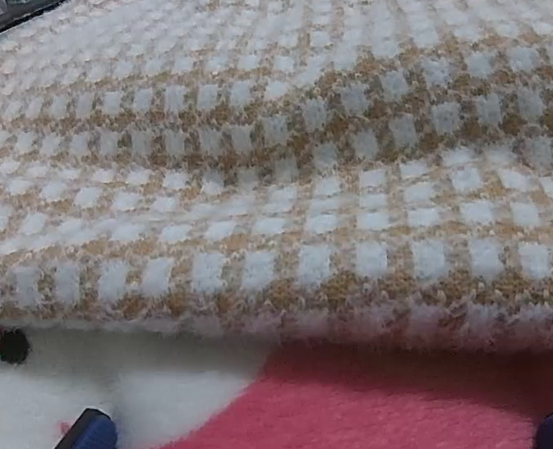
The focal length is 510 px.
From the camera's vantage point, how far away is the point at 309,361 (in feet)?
0.470

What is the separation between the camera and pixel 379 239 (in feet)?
0.442

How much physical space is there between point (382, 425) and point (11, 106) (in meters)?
0.200

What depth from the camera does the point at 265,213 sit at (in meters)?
0.156

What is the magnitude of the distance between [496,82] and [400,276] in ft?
0.264

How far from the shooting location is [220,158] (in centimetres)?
19.1

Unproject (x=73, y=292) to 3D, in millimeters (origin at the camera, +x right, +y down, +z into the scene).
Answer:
(-59, 19, 138)

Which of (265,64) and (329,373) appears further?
(265,64)

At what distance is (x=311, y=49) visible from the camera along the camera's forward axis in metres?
0.194

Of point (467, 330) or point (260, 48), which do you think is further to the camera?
point (260, 48)

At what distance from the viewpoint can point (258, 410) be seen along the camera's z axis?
0.134m

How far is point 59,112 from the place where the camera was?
0.652 ft

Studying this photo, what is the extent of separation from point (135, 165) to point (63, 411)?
3.94 inches

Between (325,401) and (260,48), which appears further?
(260,48)

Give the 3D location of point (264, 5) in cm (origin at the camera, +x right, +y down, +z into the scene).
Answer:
(-0.8, -11.4, 24.4)

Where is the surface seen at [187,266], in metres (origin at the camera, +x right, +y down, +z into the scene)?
(-0.025, 0.011, 0.138)

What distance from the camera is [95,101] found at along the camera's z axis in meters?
0.196

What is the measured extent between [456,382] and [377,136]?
3.43 inches

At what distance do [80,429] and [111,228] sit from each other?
6.7cm

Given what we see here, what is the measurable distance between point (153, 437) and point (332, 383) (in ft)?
0.176

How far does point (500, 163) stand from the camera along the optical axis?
154mm
